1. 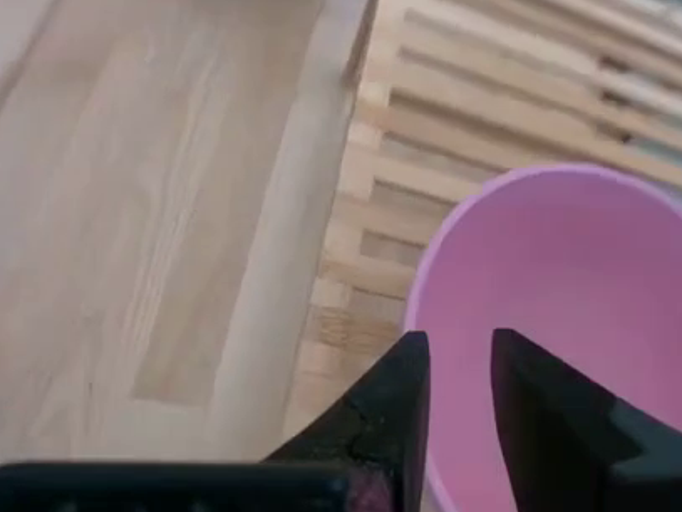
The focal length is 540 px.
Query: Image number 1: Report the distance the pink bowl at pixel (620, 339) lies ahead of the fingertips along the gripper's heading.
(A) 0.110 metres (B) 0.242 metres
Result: A
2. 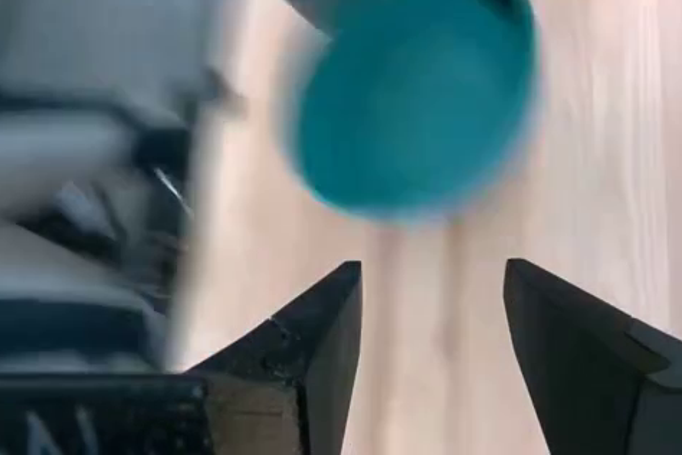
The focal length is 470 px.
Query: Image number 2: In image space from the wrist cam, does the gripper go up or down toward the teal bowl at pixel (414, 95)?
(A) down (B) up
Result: B
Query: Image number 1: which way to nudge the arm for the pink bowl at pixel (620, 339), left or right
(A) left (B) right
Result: B
